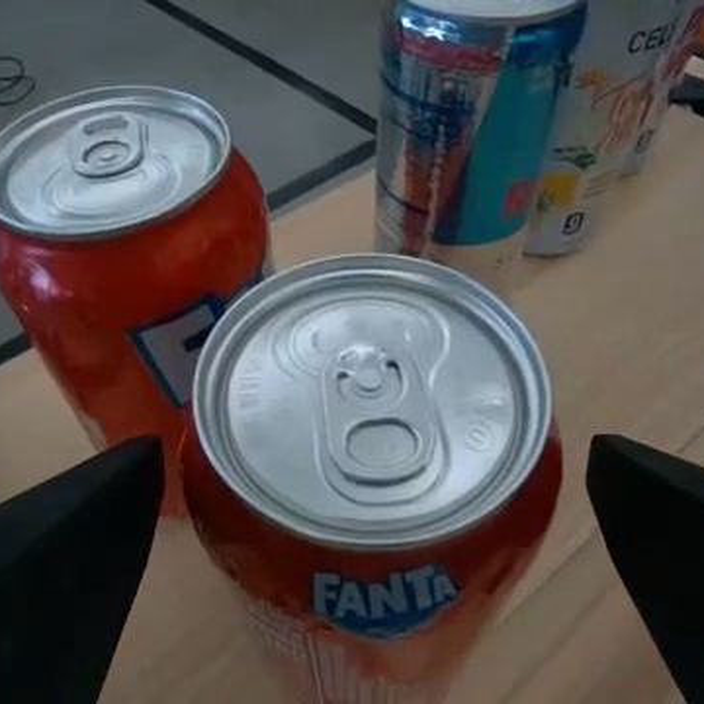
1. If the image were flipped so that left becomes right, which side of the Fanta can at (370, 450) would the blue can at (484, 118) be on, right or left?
Left.
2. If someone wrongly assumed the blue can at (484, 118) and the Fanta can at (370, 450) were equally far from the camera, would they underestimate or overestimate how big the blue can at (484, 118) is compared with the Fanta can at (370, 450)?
Underestimate.
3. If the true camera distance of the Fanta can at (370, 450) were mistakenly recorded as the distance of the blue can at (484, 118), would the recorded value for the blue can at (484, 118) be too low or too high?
Too low.
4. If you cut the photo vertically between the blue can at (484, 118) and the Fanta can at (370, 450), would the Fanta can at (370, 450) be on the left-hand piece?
Yes.
